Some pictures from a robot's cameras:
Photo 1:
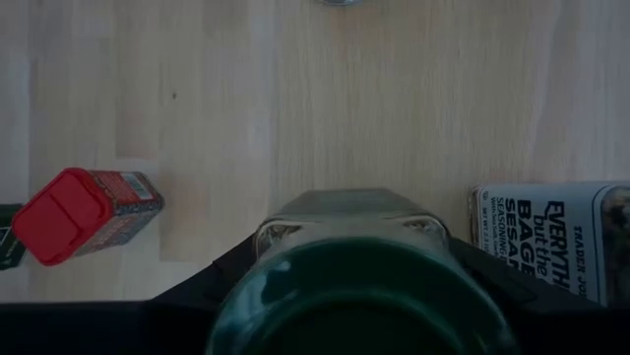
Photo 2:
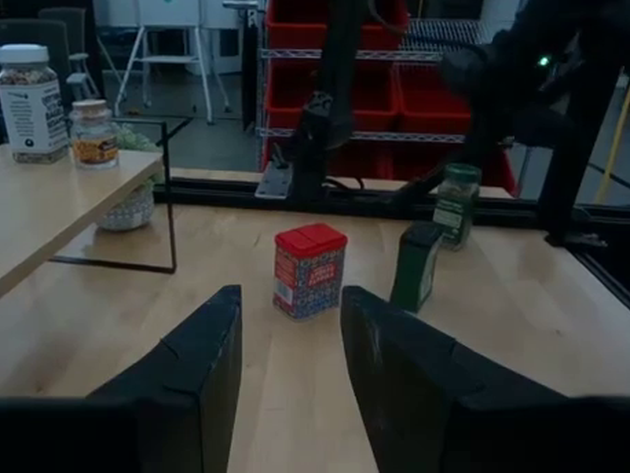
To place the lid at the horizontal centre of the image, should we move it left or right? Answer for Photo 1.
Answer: Right
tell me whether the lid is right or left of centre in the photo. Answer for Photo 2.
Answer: Left
